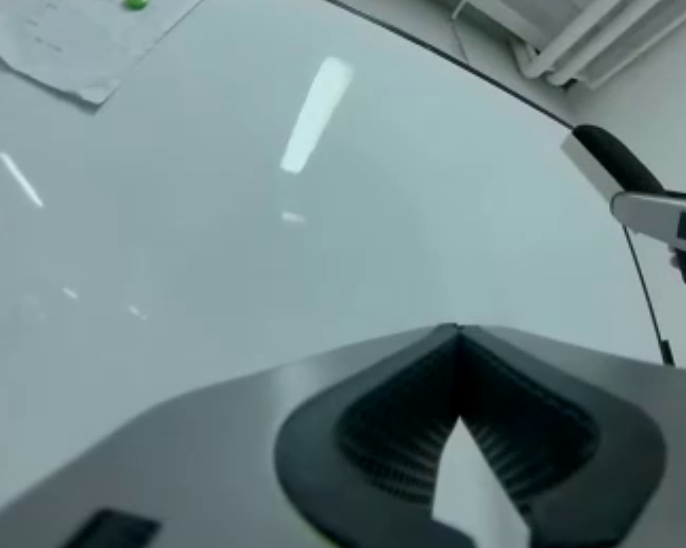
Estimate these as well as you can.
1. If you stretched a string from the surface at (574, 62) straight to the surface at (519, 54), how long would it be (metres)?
0.322
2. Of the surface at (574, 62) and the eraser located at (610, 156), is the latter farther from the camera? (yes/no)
no
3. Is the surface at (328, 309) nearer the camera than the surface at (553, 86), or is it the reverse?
surface at (328, 309)
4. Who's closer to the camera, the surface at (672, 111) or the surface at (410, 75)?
surface at (410, 75)
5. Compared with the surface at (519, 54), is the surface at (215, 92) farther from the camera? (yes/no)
no
